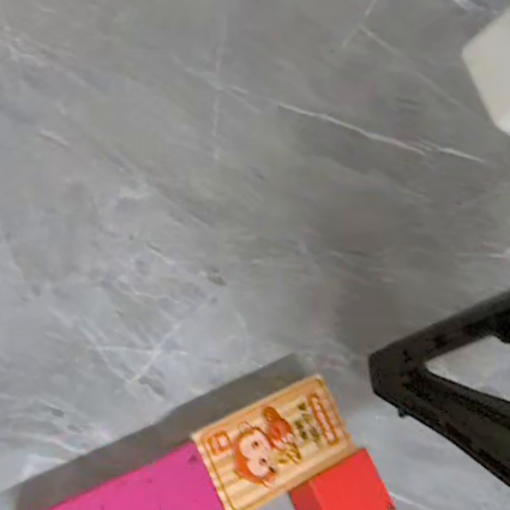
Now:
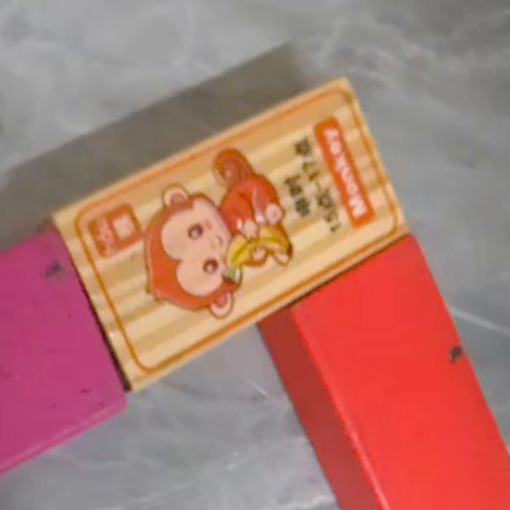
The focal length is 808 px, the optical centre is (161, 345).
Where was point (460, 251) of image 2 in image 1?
[386, 459]
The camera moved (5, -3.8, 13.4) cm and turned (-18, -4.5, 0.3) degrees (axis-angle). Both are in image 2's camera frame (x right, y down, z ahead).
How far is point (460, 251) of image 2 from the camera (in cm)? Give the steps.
Same point in image 1: (386, 459)
Lens distortion: small, but non-square pixels can throw off triangulation
Depth by eye ≈ 16.8 cm
